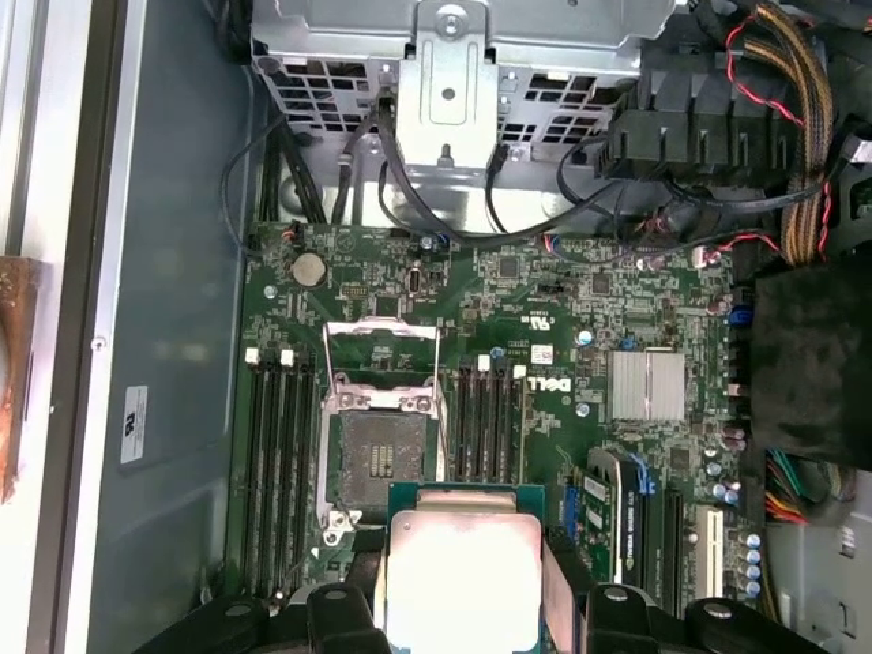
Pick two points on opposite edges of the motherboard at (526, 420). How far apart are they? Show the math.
Actual size ≈ 30.2 cm
Edge pixels: (236, 409), (733, 429)
Apparent size = √((733 − 236)² + (429 − 409)²) = 497 px
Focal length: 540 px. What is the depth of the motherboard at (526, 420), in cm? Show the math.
Distance = focal length × actual size ÷ apparent size = 540 × 30.2 ÷ 497 = 32.8 cm
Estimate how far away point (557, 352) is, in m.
0.333
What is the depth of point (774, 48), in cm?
25.9
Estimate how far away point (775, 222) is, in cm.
30.9
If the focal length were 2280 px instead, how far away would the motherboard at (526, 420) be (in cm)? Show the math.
Distance = focal length × actual size ÷ apparent size = 2280 × 30.2 ÷ 497 = 138.5 cm
